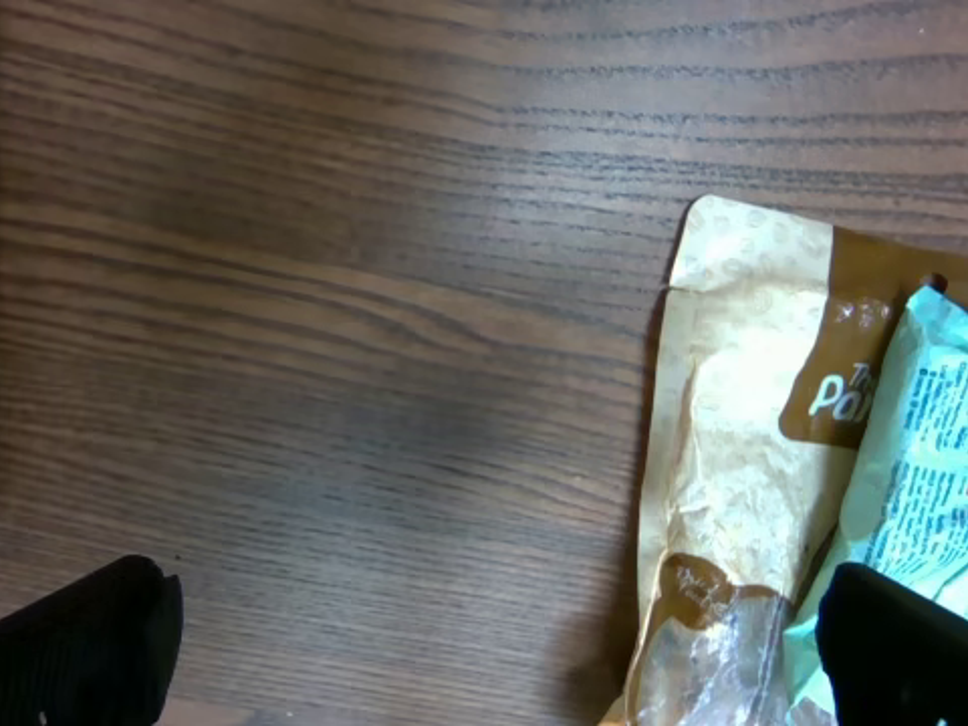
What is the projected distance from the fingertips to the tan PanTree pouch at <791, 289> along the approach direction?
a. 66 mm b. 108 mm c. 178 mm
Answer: b
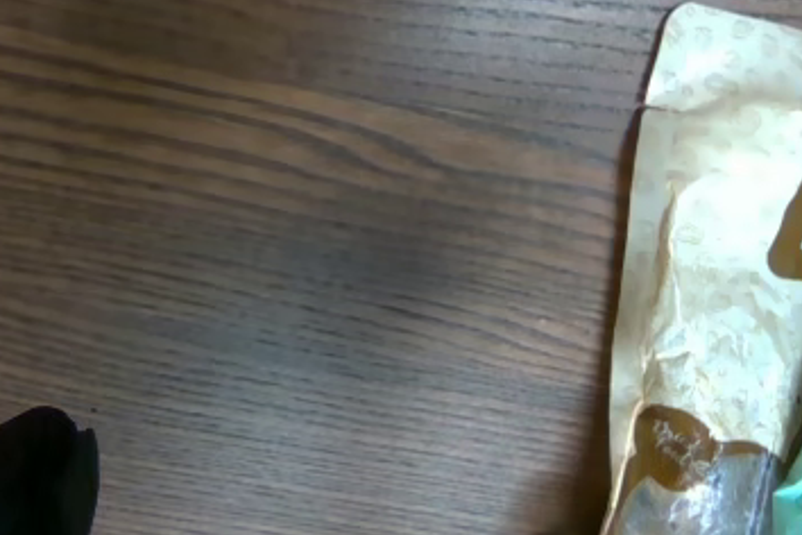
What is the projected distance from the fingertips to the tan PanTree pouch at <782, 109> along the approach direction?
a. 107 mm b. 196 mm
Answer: a
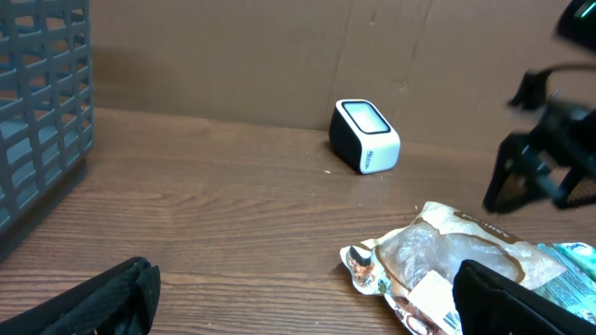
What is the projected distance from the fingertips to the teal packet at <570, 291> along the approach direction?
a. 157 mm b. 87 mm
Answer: a
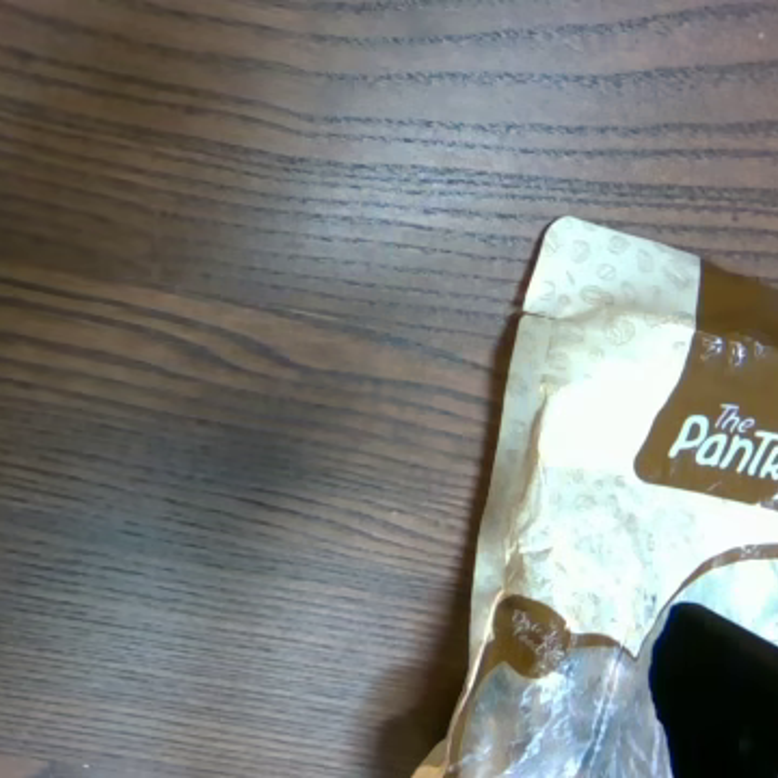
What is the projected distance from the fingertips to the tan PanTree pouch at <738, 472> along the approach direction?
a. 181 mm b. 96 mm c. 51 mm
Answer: b
